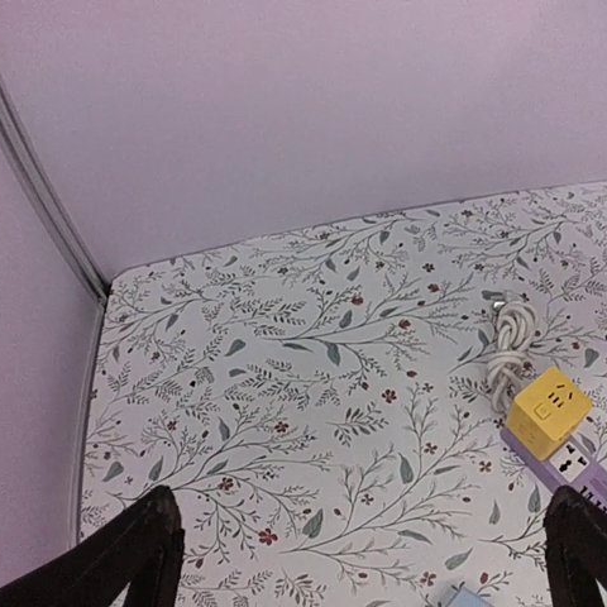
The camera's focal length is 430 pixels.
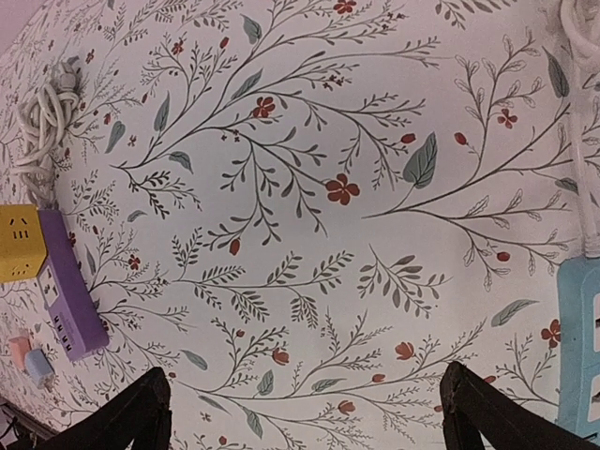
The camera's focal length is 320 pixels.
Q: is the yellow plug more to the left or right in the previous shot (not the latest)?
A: Right.
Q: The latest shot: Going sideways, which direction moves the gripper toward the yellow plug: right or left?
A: Left.
